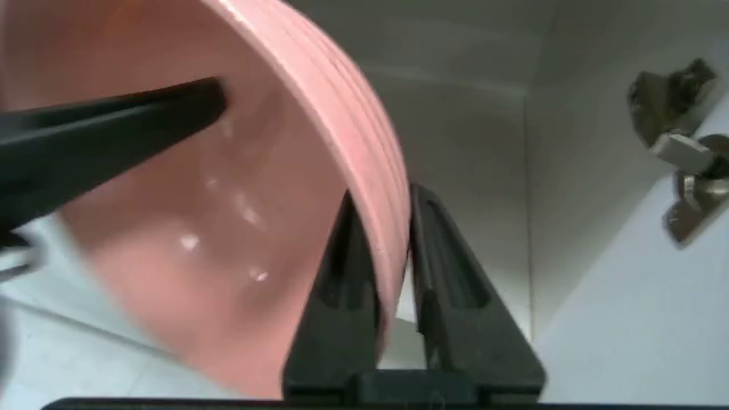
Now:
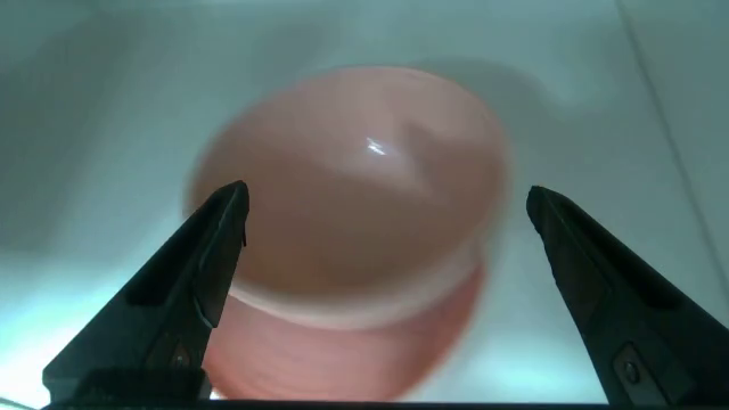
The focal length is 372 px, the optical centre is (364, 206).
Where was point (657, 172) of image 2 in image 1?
[521, 203]
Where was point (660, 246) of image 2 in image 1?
[513, 230]
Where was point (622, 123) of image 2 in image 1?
[513, 180]
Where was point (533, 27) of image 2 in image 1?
[483, 124]
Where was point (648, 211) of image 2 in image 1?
[512, 217]
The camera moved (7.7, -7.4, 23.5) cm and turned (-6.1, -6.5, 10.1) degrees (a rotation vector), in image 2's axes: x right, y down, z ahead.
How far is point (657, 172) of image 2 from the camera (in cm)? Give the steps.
Match in image 1: (521, 203)
Lens distortion: small
With the camera's turn undone = (521, 203) rotated by (6.1, 6.5, -10.1) degrees = (568, 129)
Disparity in x = 568 - 657 = -89 px
Pixels from centre = 568 - 364 = 204 px
Depth = (focal length * move right - pixels from centre * move ahead) / disparity = (372 * 7.7 - 204 * 23.5) / (-89) = (2864.4 - 4794) / (-89) = -1929.6 / (-89) = 21.7 cm
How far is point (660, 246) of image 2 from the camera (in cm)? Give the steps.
Match in image 1: (513, 230)
Lens distortion: small
With the camera's turn undone = (513, 230) rotated by (6.1, 6.5, -10.1) degrees = (563, 159)
Disparity in x = 563 - 660 = -97 px
Pixels from centre = 563 - 364 = 199 px
Depth = (focal length * move right - pixels from centre * move ahead) / disparity = (372 * 7.7 - 199 * 23.5) / (-97) = (2864.4 - 4676.5) / (-97) = -1812.1 / (-97) = 18.7 cm
